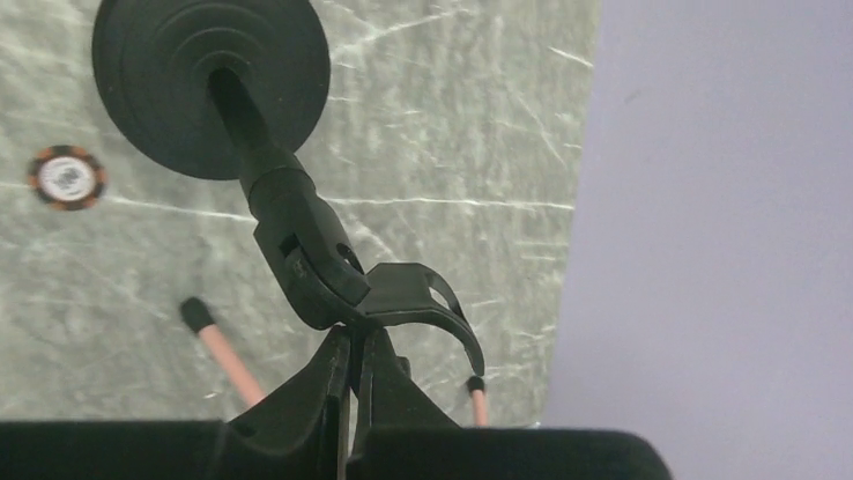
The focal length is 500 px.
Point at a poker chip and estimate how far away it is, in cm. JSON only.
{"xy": [65, 168], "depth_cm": 29.8}
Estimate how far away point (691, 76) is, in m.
0.43
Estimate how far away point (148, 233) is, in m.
0.34
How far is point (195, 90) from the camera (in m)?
0.24
